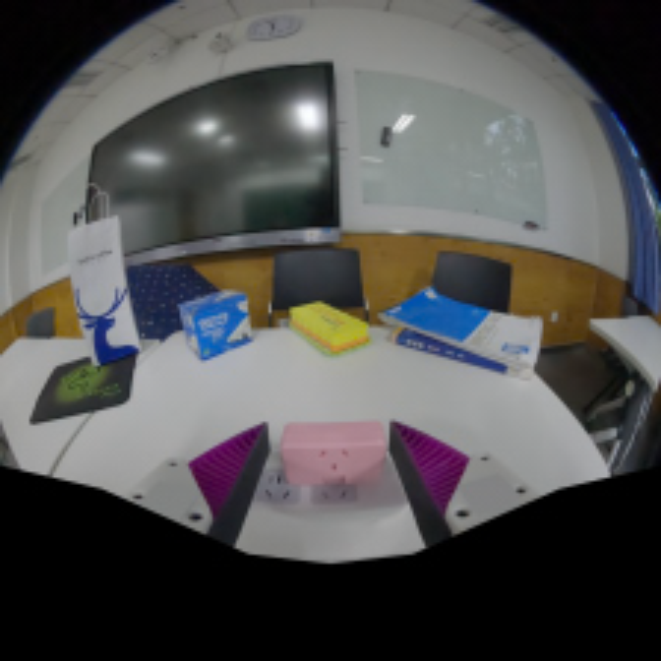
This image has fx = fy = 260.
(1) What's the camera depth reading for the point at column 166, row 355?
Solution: The depth is 0.420 m.
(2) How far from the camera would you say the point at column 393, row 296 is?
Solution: It's 1.529 m away.
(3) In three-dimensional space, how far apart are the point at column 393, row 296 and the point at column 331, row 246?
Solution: 0.479 m
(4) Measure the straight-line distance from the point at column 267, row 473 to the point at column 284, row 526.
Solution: Straight line: 0.049 m.
